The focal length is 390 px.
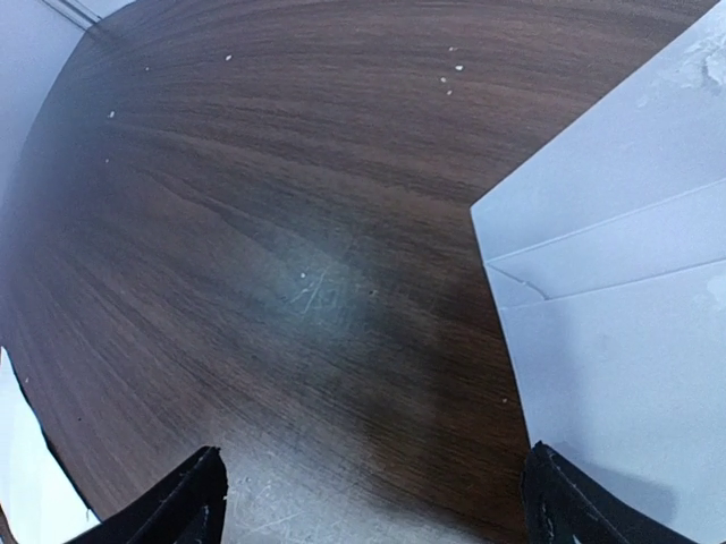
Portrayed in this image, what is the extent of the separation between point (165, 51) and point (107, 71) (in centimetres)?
12.2

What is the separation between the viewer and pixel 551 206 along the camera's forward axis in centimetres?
10.4

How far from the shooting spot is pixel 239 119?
0.18 m

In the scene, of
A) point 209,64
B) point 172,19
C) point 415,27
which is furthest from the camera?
point 172,19

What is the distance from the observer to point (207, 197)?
17.0 centimetres

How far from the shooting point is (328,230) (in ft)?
0.45

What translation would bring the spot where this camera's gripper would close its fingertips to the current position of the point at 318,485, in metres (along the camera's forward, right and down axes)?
(0.025, -0.019, 0.019)

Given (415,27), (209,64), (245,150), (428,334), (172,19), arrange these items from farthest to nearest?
(172,19) → (209,64) → (245,150) → (415,27) → (428,334)

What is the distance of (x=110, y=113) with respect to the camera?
9.97 inches

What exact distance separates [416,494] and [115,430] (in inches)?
6.47

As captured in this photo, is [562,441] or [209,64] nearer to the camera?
[562,441]

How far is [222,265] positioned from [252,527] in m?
0.11

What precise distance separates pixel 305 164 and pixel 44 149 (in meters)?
0.41

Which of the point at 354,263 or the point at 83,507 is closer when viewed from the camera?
the point at 354,263

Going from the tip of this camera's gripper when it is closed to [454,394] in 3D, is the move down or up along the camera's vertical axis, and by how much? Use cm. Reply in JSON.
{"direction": "up", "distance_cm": 1.7}

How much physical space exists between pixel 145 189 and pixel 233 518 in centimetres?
17.9

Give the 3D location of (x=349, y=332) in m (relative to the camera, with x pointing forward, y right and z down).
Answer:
(0.126, -0.006, 0.021)

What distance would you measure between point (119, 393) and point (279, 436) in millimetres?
109

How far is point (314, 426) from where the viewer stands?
4.83 inches

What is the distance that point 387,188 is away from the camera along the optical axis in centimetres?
13.3

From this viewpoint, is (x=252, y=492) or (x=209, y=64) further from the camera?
(x=209, y=64)

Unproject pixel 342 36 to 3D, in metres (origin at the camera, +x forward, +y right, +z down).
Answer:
(0.163, -0.013, -0.113)

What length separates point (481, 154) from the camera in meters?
0.12

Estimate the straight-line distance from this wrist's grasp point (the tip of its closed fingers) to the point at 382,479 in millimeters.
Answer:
22

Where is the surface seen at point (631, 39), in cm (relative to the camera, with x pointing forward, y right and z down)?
(10.8, 10.4, -9.1)

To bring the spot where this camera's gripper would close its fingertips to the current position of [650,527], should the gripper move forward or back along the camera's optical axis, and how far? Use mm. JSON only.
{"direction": "back", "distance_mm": 45}

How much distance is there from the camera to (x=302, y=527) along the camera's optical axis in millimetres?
115
